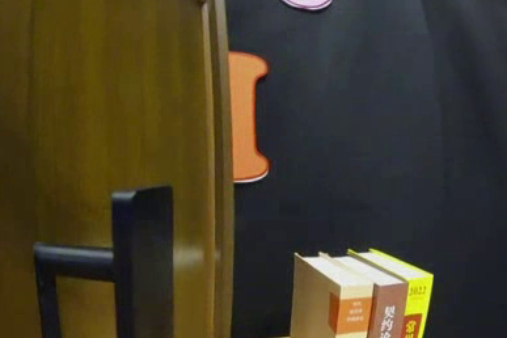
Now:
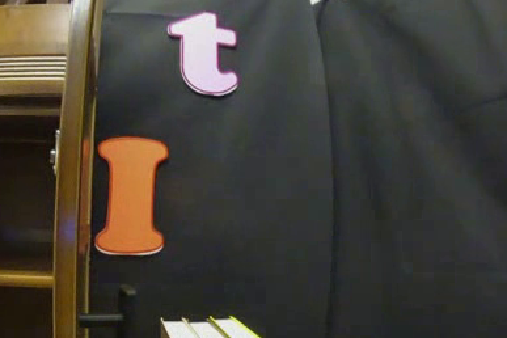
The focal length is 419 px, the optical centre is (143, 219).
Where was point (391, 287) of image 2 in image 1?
[504, 223]
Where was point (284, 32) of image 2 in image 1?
out of view
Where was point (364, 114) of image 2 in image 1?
[465, 37]
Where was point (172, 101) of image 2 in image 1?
[266, 15]
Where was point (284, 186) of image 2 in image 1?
[392, 110]
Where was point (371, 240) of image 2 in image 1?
[482, 171]
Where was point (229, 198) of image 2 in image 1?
[337, 121]
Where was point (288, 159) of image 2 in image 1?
[393, 80]
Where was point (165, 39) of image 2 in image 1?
out of view
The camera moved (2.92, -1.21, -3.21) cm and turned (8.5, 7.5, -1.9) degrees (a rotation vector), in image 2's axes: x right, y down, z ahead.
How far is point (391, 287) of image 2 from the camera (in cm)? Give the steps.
Match in image 1: (504, 223)
Lens distortion: too large to triangulate
Depth ≈ 24.6 cm
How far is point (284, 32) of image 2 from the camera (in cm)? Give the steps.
Match in image 1: out of view, so can't triangulate
Depth ≈ 30.5 cm
